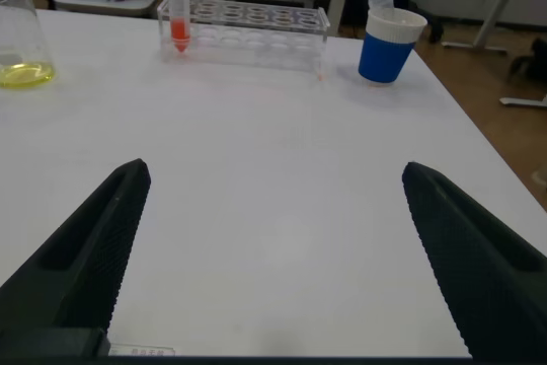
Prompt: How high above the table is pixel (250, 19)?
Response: 6.2 centimeters

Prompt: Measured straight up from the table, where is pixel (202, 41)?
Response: 2.3 centimeters

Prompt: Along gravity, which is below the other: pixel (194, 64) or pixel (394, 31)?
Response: Pixel (194, 64)

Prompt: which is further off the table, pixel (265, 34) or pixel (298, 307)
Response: Pixel (265, 34)

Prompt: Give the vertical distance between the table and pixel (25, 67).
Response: 2.6 centimeters

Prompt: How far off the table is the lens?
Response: 22.5 centimeters

